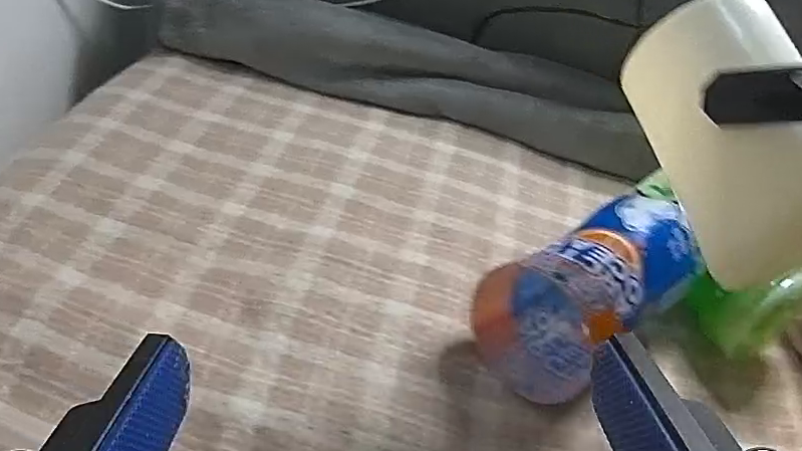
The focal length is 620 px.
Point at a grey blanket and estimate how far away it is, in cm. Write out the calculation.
Pixel: (317, 44)
Opposite edges: (402, 111), (425, 29)
Size in pixels = √((425 − 402)² + (111 − 29)²) = 85 px
True size ≈ 6.0 cm
Distance = focal length × true size ÷ size in pixels = 620 × 6.0 ÷ 85 = 43.8 cm
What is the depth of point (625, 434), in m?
0.094
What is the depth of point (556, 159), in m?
0.428
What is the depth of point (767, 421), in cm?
27.1
